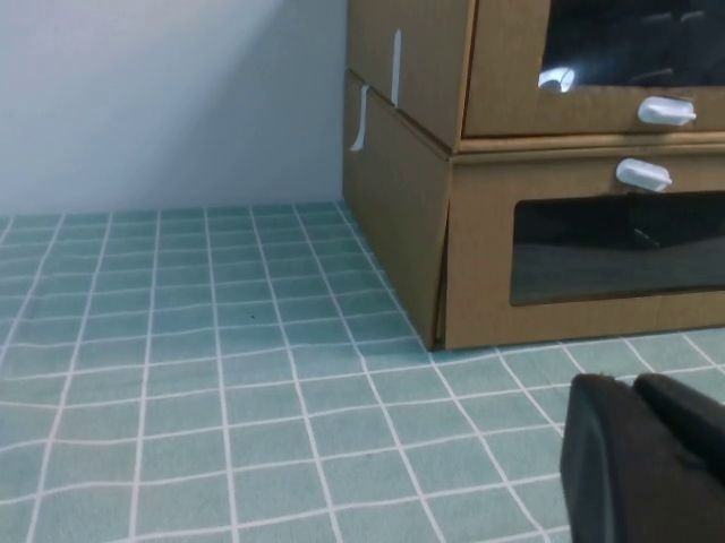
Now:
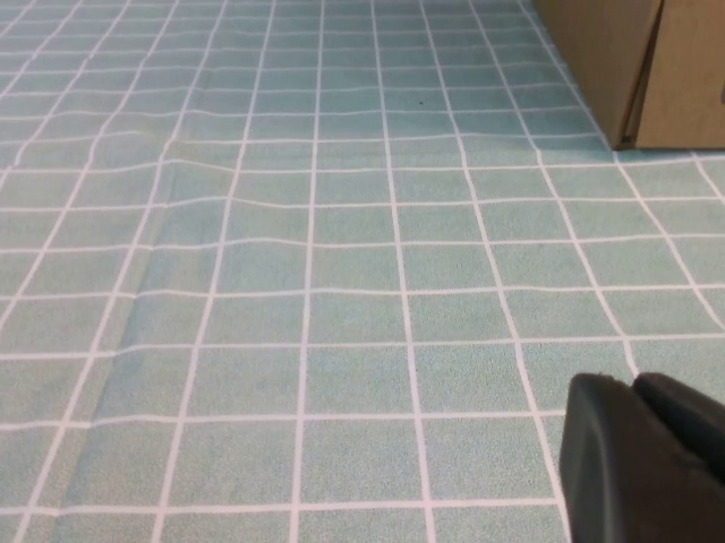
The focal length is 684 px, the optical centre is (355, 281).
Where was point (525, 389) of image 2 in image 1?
out of view
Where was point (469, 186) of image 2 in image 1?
[300, 399]
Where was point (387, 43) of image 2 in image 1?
[221, 259]
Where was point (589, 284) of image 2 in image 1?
[414, 493]
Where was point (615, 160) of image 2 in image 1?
[431, 360]
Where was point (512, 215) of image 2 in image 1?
[341, 426]
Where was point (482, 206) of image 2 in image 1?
[312, 420]
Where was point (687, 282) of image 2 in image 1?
[500, 479]
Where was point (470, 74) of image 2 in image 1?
[299, 284]
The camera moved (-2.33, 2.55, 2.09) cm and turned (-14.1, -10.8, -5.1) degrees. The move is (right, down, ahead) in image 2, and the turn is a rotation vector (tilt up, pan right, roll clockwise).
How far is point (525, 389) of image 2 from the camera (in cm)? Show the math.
Match in image 1: out of view, so can't triangulate
Depth by eye ≈ 29.1 cm
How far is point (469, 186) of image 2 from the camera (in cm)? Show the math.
Match in image 1: (300, 399)
Lens distortion: small
Without the rotation = (300, 399) rotated by (14.1, 10.8, 5.1) degrees = (427, 230)
Disparity in y = 230 − 186 = 44 px
Pixels from centre = 230 − 281 = -51 px
Depth = (focal length × move down − pixels from centre × move ahead) / disparity = (684 × 2.55 − (-51) × 2.09) / 44 = (1744.2 − (-106.59)) / 44 = 1850.79 / 44 = 42.1 cm
